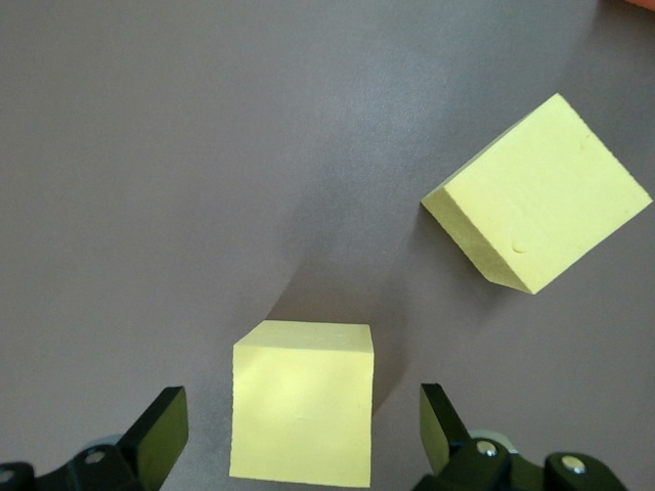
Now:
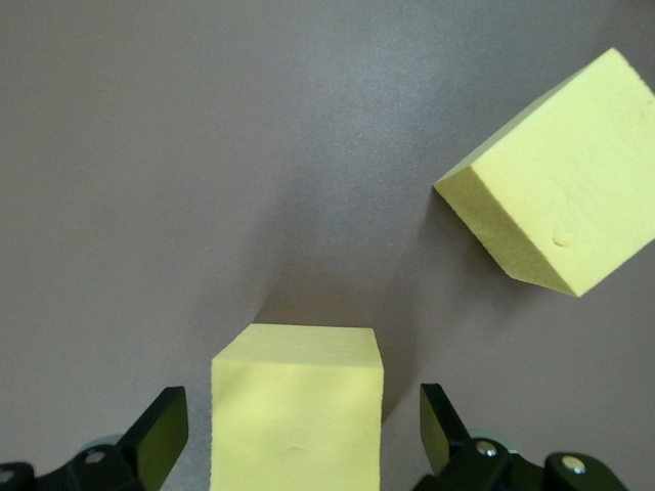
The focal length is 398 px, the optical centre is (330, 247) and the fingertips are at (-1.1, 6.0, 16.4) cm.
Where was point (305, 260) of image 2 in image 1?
[311, 265]
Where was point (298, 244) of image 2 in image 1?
[305, 252]
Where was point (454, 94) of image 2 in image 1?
[439, 124]
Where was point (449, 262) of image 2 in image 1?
[435, 267]
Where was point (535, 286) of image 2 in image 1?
[506, 288]
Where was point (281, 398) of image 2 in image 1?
[290, 375]
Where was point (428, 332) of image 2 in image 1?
[417, 329]
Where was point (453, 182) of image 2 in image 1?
[435, 200]
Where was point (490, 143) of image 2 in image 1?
[461, 169]
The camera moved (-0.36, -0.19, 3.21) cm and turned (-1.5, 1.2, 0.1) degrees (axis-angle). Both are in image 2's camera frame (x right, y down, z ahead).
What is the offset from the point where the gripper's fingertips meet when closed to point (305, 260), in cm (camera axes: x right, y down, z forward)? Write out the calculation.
In image 1: (311, 265)
Lens distortion: small
Corrected for the turn = (311, 265) rotated by (1.5, -1.2, -0.1) degrees = (303, 255)
Disparity in y = 255 - 260 = -5 px, too small to triangulate
Depth by eye: about 19.8 cm
Right of the camera = (x - centre x) * depth / focal length = (305 - 330) * 19.8 / 398 = -1.2 cm
Down from the camera = (y - centre y) * depth / focal length = (260 - 247) * 19.8 / 398 = 0.6 cm
Offset = (right, down, depth) - fingertips = (-1.2, 0.6, 19.8) - (-1.1, 6.0, 16.4) = (-0.1, -5.4, 3.4) cm
Between the fingers? no
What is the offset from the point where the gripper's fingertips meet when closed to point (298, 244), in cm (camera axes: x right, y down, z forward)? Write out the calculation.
In image 1: (305, 252)
Lens distortion: small
Corrected for the turn = (305, 252) rotated by (1.5, -1.2, -0.1) degrees = (297, 242)
Disparity in y = 242 - 244 = -2 px, too small to triangulate
Depth by eye: about 19.8 cm
Right of the camera = (x - centre x) * depth / focal length = (298 - 330) * 19.8 / 398 = -1.6 cm
Down from the camera = (y - centre y) * depth / focal length = (244 - 247) * 19.8 / 398 = -0.1 cm
Offset = (right, down, depth) - fingertips = (-1.6, -0.1, 19.8) - (-1.1, 6.0, 16.4) = (-0.5, -6.1, 3.4) cm
Between the fingers? no
